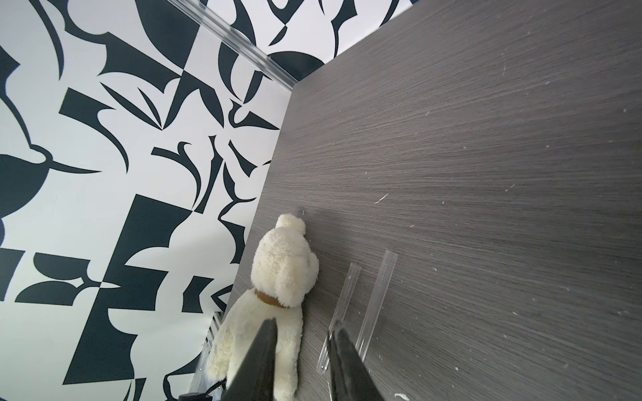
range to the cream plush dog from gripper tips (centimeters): 22.0
